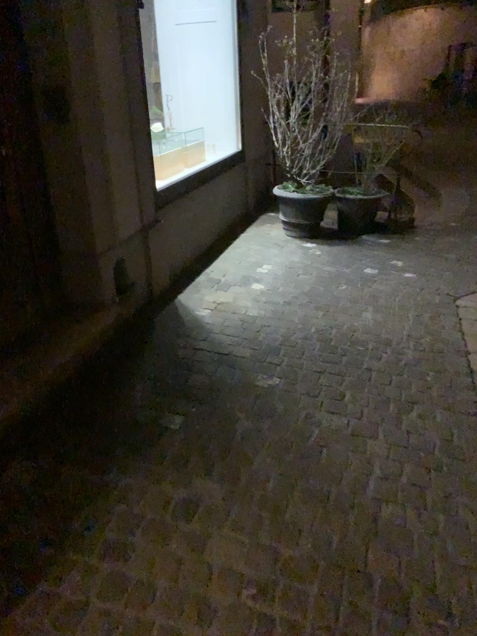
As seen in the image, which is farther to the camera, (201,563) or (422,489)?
(422,489)

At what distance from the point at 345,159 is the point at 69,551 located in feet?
13.5

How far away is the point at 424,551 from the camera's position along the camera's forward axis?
163cm

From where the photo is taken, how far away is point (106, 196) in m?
2.76

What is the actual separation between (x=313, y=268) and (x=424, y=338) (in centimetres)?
130

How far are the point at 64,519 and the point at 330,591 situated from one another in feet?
2.84

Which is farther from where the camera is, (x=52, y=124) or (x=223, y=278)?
(x=223, y=278)

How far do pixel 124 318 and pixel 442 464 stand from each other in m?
1.86

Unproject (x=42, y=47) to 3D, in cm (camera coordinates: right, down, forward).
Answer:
(-89, -121, 240)

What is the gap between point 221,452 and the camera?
2039 mm

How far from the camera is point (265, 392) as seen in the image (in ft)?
7.95

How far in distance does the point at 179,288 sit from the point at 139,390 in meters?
1.34

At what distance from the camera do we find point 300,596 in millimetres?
1480

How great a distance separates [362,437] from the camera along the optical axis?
2.14 metres

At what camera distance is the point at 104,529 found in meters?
1.68

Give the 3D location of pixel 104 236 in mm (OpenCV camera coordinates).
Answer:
(-703, -396, 2771)

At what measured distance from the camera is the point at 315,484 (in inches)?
74.3

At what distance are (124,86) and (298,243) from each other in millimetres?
2271

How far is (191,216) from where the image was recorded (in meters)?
4.02

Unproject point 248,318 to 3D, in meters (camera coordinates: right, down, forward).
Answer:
(0.07, 0.04, 3.17)

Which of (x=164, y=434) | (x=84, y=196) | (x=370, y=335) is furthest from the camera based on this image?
(x=370, y=335)

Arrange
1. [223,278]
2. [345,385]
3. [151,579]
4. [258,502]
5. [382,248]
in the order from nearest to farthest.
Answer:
[151,579] < [258,502] < [345,385] < [223,278] < [382,248]

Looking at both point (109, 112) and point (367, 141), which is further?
point (367, 141)
